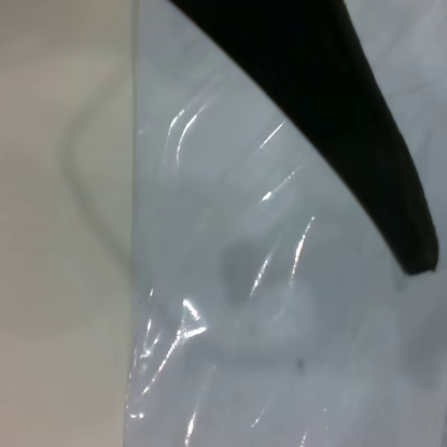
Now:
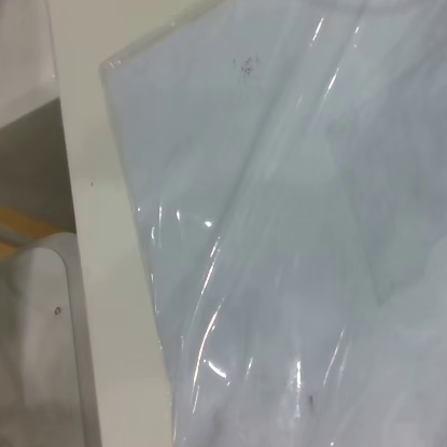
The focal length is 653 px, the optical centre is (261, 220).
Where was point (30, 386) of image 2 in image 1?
out of view
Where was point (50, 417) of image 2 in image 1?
out of view
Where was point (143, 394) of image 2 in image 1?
out of view
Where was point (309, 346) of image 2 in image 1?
out of view
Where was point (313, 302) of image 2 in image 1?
out of view
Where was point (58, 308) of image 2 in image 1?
out of view
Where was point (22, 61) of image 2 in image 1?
out of view
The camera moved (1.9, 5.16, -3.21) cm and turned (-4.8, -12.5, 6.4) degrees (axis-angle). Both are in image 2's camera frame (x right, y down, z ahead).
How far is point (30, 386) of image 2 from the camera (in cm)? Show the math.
Same point in image 1: out of view, so can't triangulate
Depth by eye: about 69.5 cm
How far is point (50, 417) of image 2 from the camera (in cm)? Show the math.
Same point in image 1: out of view, so can't triangulate
Depth by eye: about 67.3 cm
